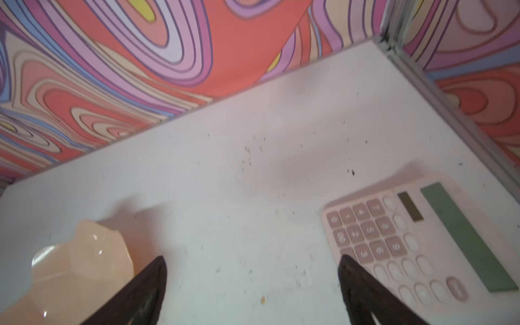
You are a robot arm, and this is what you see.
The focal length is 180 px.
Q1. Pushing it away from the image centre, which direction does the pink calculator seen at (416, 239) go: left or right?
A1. right

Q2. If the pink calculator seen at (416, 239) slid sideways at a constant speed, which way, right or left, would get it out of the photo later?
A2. left

